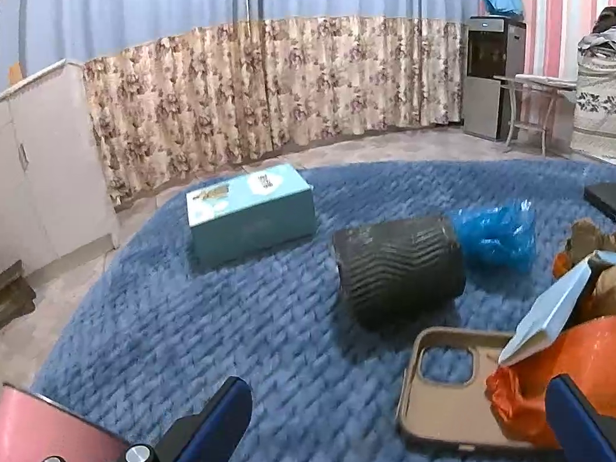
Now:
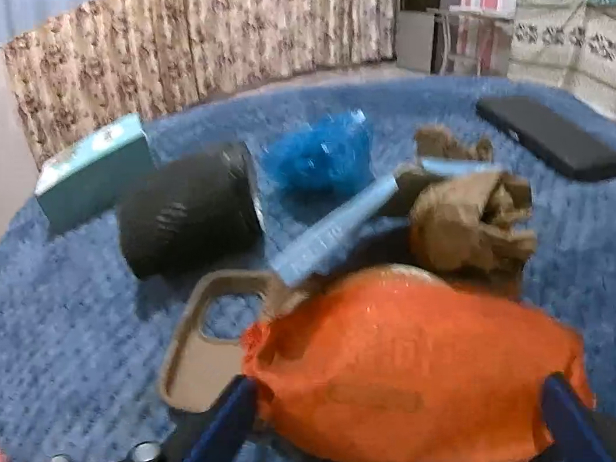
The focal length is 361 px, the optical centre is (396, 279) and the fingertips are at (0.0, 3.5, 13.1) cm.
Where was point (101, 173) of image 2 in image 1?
[263, 216]
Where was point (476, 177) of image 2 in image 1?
out of view
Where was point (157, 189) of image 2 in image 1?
[381, 249]
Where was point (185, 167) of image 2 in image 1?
[404, 234]
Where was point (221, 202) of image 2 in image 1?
[442, 269]
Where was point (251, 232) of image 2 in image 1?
[448, 295]
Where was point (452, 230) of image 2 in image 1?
out of view
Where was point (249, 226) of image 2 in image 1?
[453, 290]
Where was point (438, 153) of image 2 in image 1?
[592, 242]
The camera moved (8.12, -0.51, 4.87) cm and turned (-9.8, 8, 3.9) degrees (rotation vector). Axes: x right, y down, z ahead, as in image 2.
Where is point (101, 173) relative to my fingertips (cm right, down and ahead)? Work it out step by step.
Match in image 1: (263, 216)
Lens distortion: too large to triangulate
Estimated depth ≈ 19.9 cm
Right of the camera ≈ -22.8 cm
Down from the camera ≈ -8.2 cm
From the fingertips = (right, down, depth) - fingertips = (-22.8, -8.2, 19.9) - (0.0, 3.5, 13.1) = (-22.8, -11.7, 6.8) cm
Between the fingers? no
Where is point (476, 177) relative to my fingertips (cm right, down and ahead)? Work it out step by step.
Match in image 1: out of view, so can't triangulate
Estimated depth ≈ 14.7 cm
Right of the camera ≈ 3.4 cm
Down from the camera ≈ -4.4 cm
From the fingertips = (right, down, depth) - fingertips = (3.4, -4.4, 14.7) - (0.0, 3.5, 13.1) = (3.4, -7.9, 1.6) cm
Between the fingers? no
